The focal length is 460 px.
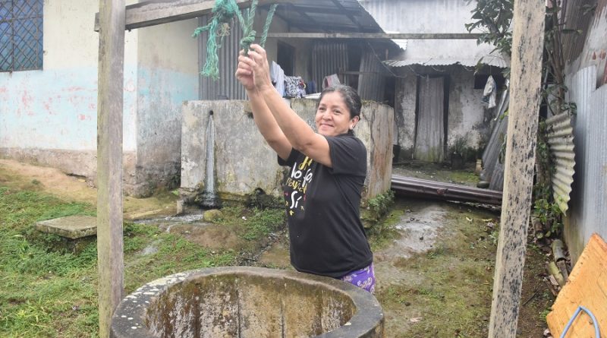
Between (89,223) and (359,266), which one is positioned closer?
(359,266)

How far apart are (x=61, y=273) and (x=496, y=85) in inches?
415

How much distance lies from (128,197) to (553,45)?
6.16 m

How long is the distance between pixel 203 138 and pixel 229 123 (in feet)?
1.48

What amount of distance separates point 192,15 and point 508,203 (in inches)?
77.2

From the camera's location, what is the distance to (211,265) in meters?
4.82

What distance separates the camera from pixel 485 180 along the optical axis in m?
8.79

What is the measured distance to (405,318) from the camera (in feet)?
13.7

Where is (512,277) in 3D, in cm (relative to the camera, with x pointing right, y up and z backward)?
(100, -52, -220)

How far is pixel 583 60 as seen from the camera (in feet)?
15.5

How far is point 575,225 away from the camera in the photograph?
440 centimetres

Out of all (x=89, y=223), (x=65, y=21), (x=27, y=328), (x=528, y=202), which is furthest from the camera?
(x=65, y=21)

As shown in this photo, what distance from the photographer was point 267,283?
2.46 metres

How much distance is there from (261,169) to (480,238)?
3.05 m

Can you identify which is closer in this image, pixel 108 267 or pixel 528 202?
pixel 528 202

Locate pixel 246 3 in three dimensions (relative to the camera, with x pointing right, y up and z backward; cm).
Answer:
(-31, 89, -246)

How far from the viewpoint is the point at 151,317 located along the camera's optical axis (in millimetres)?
2096

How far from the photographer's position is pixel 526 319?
160 inches

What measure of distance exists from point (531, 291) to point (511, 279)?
2780 mm

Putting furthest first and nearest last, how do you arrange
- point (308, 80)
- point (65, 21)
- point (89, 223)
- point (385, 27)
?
1. point (385, 27)
2. point (308, 80)
3. point (65, 21)
4. point (89, 223)

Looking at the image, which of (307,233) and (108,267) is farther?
(108,267)

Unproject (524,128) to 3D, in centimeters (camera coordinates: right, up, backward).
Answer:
(103, 19, -213)

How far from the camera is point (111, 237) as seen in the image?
275 centimetres
